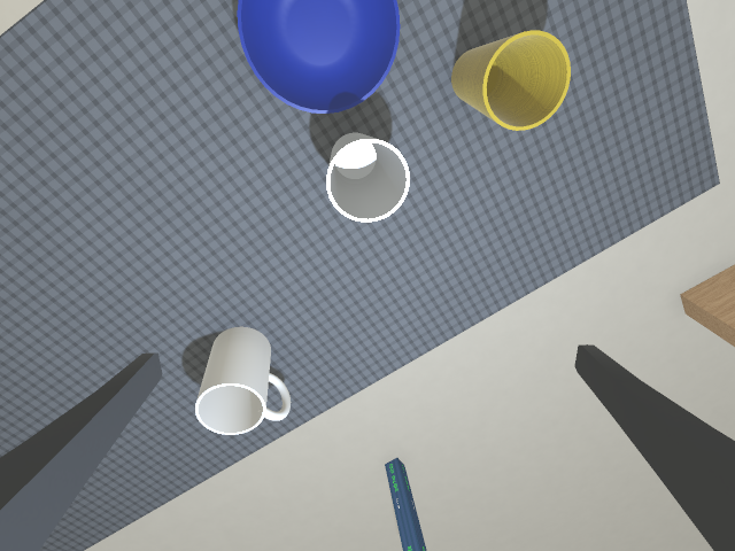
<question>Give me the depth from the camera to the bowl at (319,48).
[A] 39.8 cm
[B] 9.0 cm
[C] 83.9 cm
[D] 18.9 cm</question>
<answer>A</answer>
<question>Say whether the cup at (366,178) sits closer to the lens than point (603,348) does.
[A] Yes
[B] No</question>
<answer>A</answer>
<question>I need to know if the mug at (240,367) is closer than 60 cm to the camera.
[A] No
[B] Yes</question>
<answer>B</answer>
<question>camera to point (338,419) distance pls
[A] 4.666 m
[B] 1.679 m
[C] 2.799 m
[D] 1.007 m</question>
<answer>B</answer>
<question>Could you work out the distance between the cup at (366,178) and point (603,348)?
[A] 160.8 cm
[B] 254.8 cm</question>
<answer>A</answer>
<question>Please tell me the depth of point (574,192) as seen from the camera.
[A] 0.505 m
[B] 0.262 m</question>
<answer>A</answer>
